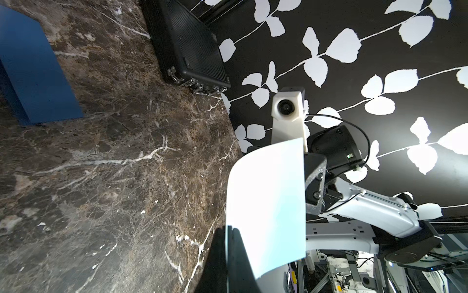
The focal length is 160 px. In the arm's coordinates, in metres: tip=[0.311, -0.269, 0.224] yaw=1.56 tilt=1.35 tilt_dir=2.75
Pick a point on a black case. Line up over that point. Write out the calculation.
Black case: at (186, 46)
Spot straight below the gripper: (69, 256)
Gap right in the image ≈ 0.010 m
Gap up in the image ≈ 0.404 m
Image right, in the arm's axes = (cos(yaw), sin(yaw)) = (cos(1.56), sin(1.56)) = (0.011, 1.000)
Image up, in the arm's axes = (-sin(yaw), cos(yaw)) = (-1.000, 0.011)
Move = gap right × image right + gap up × image up = 0.010 × (0.011, 1.000) + 0.404 × (-1.000, 0.011) = (-0.404, 0.014) m
Target = tip + move = (0.311, -0.269) + (-0.404, 0.014) = (-0.093, -0.255) m
Length of the move = √((-0.404)² + 0.014²) = 0.404 m
Lined up to begin with (within 0.02 m)? 0.404 ≥ 0.02, so no
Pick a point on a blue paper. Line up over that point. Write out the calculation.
Blue paper: at (36, 89)
Spot straight below the gripper: (69, 256)
Gap right in the image ≈ -0.110 m
Gap up in the image ≈ 0.144 m
Image right, in the arm's axes = (cos(yaw), sin(yaw)) = (cos(1.56), sin(1.56)) = (0.011, 1.000)
Image up, in the arm's axes = (-sin(yaw), cos(yaw)) = (-1.000, 0.011)
Move = gap right × image right + gap up × image up = -0.110 × (0.011, 1.000) + 0.144 × (-1.000, 0.011) = (-0.145, -0.108) m
Target = tip + move = (0.311, -0.269) + (-0.145, -0.108) = (0.166, -0.377) m
Length of the move = √((-0.145)² + (-0.108)²) = 0.181 m
Lined up to begin with (within 0.02 m)? 0.181 ≥ 0.02, so no
